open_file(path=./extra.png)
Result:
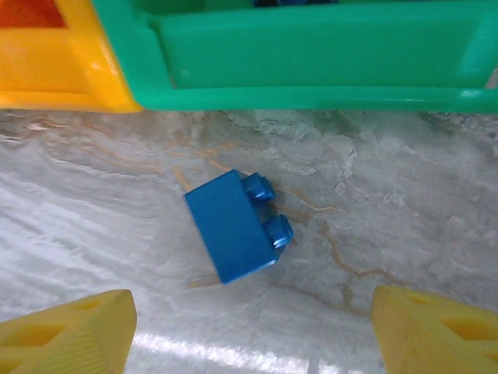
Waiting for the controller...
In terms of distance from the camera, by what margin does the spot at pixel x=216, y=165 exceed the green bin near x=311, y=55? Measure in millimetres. Around 47 mm
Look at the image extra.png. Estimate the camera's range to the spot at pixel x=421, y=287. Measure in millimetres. Around 111 mm
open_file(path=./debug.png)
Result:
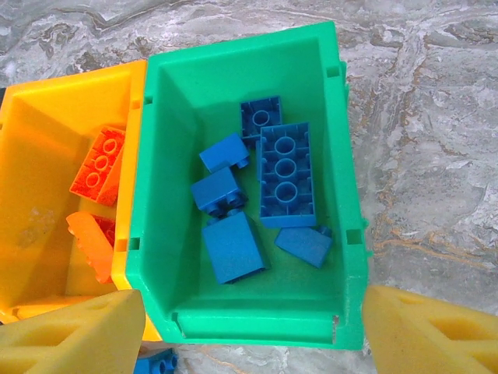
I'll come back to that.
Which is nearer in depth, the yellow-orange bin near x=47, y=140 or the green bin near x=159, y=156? The green bin
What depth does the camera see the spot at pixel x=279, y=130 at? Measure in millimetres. Around 200 mm
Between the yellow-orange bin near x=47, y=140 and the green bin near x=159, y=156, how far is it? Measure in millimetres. Around 130 mm
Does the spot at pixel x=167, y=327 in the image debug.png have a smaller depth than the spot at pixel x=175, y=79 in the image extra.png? No
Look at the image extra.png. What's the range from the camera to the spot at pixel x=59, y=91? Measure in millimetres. Around 105 mm
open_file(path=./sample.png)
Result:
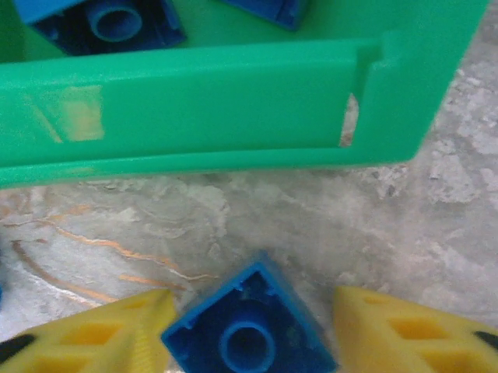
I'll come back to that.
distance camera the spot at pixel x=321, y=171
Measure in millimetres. Around 96 mm
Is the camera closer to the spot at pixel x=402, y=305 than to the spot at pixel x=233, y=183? Yes
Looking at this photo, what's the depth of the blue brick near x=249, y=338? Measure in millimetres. Around 81 mm
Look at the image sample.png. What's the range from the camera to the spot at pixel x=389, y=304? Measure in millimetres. Around 76 mm
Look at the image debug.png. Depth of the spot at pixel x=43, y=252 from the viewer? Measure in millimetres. Around 235 mm
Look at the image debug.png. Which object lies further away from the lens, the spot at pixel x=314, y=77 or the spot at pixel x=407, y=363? The spot at pixel x=314, y=77
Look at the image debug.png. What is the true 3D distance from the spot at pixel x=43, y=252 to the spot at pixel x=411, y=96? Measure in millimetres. Around 308 mm
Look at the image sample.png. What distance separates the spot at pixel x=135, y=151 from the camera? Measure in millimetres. Around 65 mm
